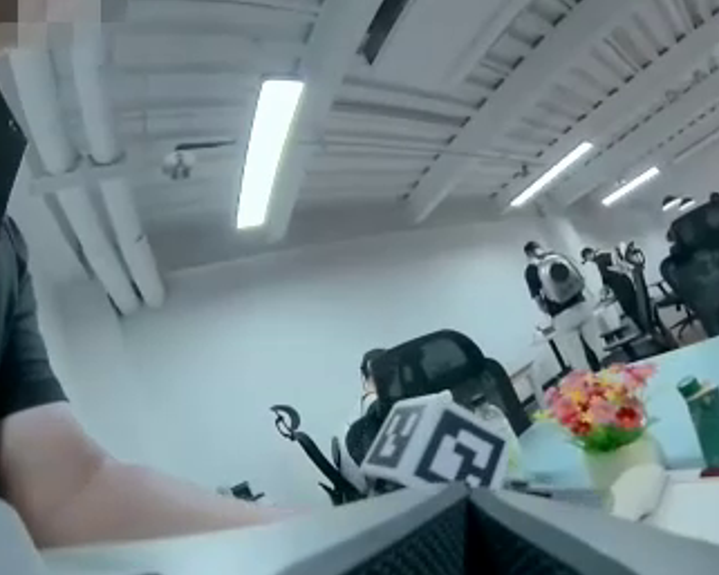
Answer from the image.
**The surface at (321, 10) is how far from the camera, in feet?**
5.4 feet.

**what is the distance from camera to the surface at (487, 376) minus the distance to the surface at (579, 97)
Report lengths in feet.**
-6.7 feet.

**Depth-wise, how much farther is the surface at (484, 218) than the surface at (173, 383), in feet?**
4.7 feet.

